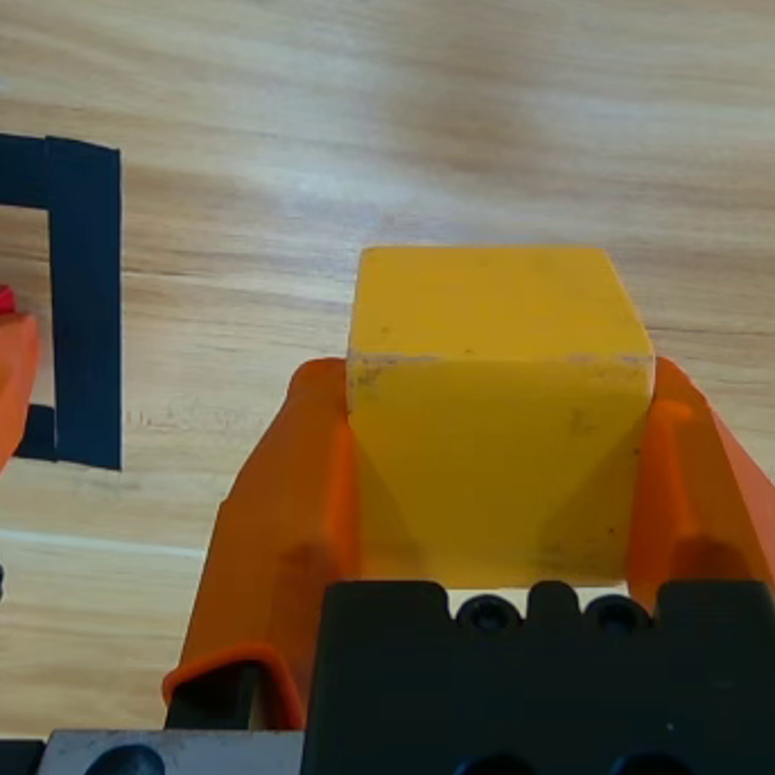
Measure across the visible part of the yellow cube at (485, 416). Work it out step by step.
Actual size: about 4.1 cm
Endpoints: (351, 416), (645, 416)
Apparent size = 645 - 351 = 294 px
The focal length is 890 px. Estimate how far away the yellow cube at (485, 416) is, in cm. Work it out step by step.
Distance = focal length * actual size / apparent size = 890 * 4.1 / 294 = 12.4 cm
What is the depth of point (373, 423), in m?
0.12
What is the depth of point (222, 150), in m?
0.24
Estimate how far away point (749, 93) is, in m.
0.24
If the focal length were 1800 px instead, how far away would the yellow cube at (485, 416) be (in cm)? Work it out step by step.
Distance = focal length * actual size / apparent size = 1800 * 4.1 / 294 = 25.1 cm
